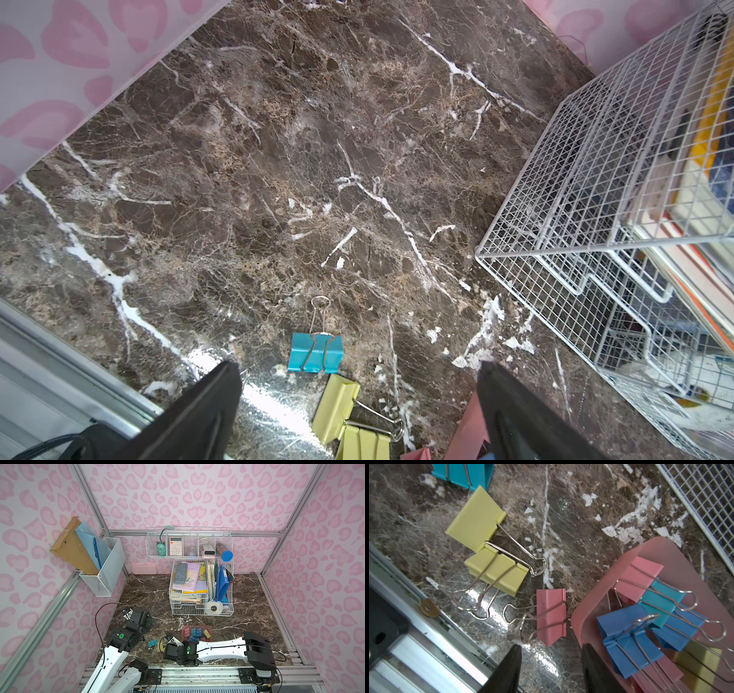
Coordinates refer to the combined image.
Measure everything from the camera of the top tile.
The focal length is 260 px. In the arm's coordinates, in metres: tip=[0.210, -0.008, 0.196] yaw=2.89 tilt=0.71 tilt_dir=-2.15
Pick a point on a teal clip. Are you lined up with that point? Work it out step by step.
Teal clip: pixel (316, 353)
Spot straight below the gripper: (313, 316)
Offset right in the image ≈ 0.002 m
Offset up in the image ≈ -0.028 m
Image right, in the arm's axes = (cos(yaw), sin(yaw)) = (cos(2.89), sin(2.89)) = (-0.969, 0.249)
Image up, in the arm's axes = (-sin(yaw), cos(yaw)) = (-0.249, -0.969)
Move = offset right * image right + offset up * image up = 0.002 * (-0.969, 0.249) + (-0.028) * (-0.249, -0.969) = (0.005, 0.028) m
New position = tip + move = (0.210, -0.008) + (0.005, 0.028) = (0.215, 0.020) m
Distance to move = sqrt(0.005^2 + 0.028^2) = 0.028 m
Lined up (within 0.02 m)? 0.028 >= 0.02, so no
